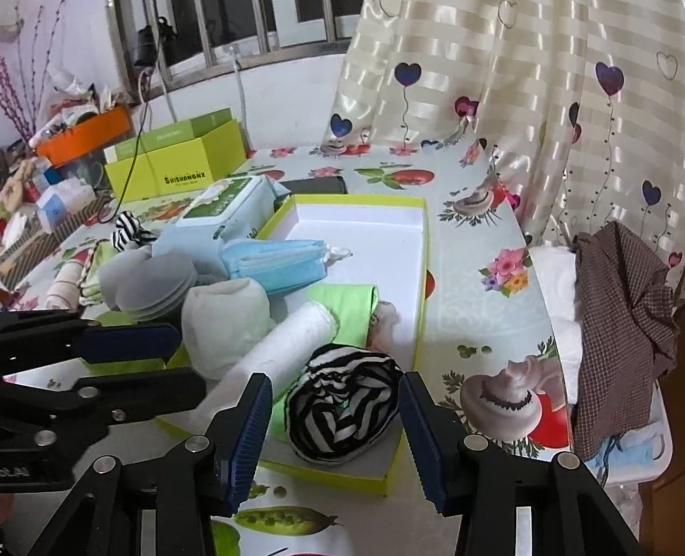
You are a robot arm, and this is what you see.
What's the range from the camera to the spot at (438, 185)?
roughly 0.436 metres
What's the range from the camera to the spot at (302, 212)?
roughly 0.375 metres
What's the range from the camera to the spot at (329, 273)?
roughly 0.297 metres
What's the range from the camera to the spot at (389, 114)?
roughly 0.529 metres
What's the range from the camera to the spot at (451, 210)?
roughly 0.375 metres
